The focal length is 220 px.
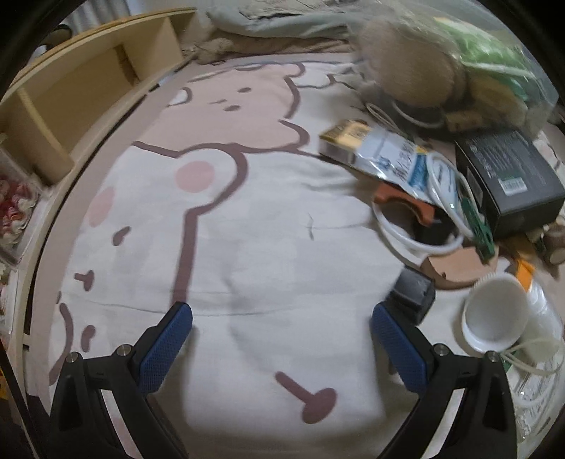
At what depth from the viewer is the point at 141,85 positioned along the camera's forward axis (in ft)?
1.740

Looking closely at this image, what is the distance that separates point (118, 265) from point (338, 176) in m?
0.205

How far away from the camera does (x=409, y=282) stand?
105mm

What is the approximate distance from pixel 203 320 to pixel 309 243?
87 mm

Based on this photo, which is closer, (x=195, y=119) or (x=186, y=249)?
(x=186, y=249)

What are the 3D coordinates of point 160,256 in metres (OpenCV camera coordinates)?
(-0.091, 0.011, 0.146)

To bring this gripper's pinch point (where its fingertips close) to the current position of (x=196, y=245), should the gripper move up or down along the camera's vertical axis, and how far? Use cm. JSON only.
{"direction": "up", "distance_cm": 3.2}

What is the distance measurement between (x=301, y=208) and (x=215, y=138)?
0.144 metres

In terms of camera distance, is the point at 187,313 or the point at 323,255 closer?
the point at 187,313

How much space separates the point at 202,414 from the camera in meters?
0.087

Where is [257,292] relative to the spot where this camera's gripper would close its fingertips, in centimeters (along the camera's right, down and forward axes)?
(-1.4, -0.4, 0.0)

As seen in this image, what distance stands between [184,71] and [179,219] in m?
0.749

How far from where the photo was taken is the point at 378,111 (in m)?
0.206

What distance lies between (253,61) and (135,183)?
0.559m

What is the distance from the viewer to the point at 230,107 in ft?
0.912

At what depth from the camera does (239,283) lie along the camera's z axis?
0.135m

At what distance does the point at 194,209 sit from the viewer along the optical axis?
171mm

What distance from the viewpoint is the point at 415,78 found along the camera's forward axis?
0.153 m

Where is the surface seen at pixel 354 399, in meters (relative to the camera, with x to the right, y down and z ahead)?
(0.040, 0.084, 0.089)

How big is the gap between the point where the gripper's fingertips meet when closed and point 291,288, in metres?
0.009

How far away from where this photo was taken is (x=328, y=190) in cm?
17.6

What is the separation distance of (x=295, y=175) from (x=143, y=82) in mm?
907

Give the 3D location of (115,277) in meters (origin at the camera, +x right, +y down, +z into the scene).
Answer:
(-0.133, 0.028, 0.136)

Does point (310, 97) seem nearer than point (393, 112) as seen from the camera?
No

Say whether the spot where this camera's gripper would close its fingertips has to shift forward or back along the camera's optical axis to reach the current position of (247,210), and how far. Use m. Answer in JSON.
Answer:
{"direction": "forward", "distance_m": 0.037}

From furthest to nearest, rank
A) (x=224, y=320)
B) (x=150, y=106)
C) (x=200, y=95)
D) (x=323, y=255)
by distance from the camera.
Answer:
1. (x=150, y=106)
2. (x=200, y=95)
3. (x=323, y=255)
4. (x=224, y=320)

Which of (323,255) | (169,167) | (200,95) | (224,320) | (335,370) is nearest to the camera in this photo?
(335,370)
